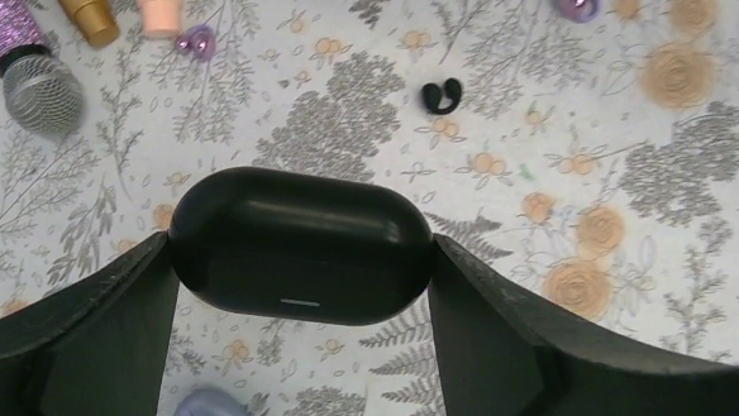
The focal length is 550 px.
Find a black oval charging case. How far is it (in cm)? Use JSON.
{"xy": [305, 248], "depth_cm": 12.6}
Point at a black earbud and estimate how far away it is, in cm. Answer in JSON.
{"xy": [454, 90], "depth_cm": 35.0}
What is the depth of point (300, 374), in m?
0.368
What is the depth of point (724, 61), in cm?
32.9
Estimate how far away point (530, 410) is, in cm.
7.7
